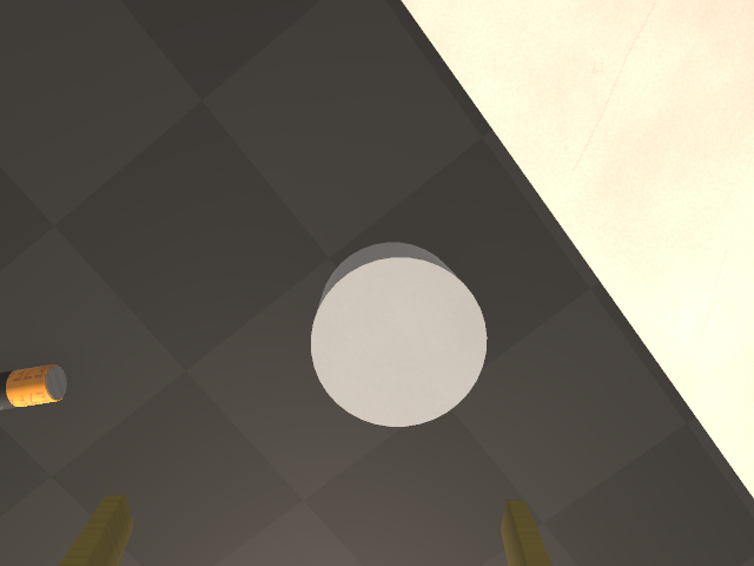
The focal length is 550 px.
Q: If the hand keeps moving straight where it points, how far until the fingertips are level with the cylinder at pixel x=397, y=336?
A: 0.028 meters.
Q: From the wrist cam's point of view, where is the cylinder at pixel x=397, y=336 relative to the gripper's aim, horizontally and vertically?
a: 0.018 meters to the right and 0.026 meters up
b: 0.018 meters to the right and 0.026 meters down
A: a
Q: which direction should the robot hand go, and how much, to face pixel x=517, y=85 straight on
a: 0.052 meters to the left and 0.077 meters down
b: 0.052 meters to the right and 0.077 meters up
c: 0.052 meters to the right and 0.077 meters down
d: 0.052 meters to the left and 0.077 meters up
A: b
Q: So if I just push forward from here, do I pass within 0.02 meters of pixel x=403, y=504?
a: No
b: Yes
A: a
